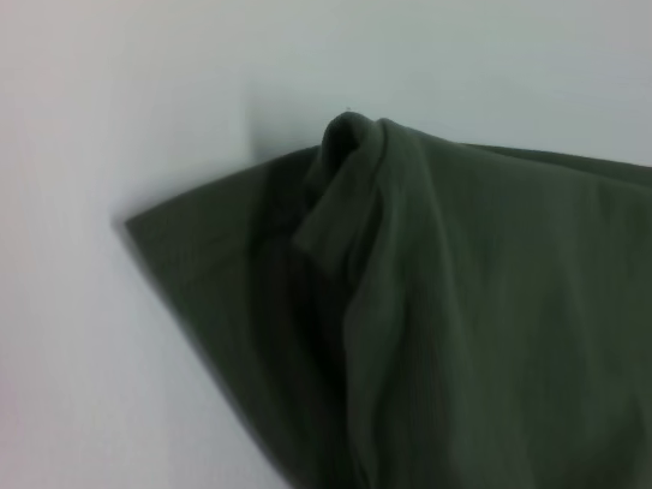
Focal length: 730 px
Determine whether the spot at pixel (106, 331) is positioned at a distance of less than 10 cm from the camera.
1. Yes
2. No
2
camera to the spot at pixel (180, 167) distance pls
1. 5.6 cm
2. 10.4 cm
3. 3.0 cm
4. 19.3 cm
4
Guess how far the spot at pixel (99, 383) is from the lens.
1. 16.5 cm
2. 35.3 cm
1
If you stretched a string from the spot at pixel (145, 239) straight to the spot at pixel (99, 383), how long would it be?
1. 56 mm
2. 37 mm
2
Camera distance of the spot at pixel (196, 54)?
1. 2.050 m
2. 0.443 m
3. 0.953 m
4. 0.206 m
4
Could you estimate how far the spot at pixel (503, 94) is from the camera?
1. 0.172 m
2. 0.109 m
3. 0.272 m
3
